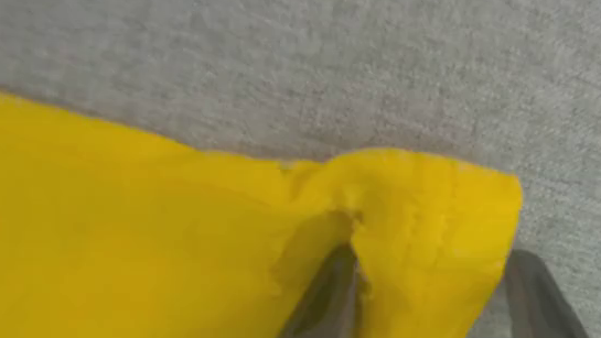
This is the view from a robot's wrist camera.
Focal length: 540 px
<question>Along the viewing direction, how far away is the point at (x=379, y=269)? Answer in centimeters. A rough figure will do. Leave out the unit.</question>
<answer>9</answer>
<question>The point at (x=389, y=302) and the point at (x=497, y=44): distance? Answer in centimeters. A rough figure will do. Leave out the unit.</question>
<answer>5</answer>
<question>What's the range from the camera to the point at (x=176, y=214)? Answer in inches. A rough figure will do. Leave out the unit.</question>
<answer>4</answer>
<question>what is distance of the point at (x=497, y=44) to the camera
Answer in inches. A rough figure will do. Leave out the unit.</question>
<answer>4</answer>
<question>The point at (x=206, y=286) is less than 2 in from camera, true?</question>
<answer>No</answer>
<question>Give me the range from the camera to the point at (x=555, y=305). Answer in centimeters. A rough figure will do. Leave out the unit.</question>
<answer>8</answer>
